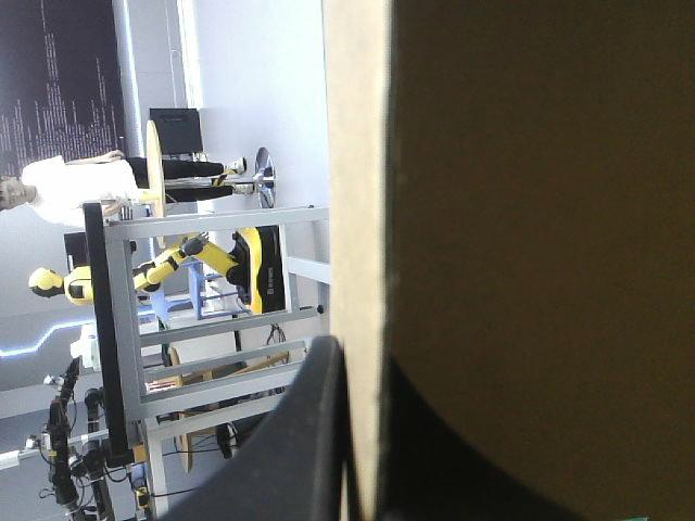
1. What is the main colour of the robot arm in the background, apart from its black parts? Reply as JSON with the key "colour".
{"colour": "yellow"}
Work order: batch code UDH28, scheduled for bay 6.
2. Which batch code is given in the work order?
The batch code is UDH28.
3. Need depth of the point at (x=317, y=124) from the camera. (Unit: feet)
Relative to the camera, the point at (x=317, y=124) sits at a depth of 8.6 ft.
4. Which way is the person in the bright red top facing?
The person's top is white, not bright red.
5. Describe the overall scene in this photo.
The view is turned on its side and shows an indoor workspace, with a large brown surface and its pale edge close to the camera, next to dark gripper fingers. Behind it are a grey metal frame, robot arms, cables and a person in the background. A pale wall and a dark window-like area lie beyond them.
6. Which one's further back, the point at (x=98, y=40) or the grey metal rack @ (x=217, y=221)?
When the point at (x=98, y=40) and the grey metal rack @ (x=217, y=221) are compared by camera distance, the farther is the point at (x=98, y=40).
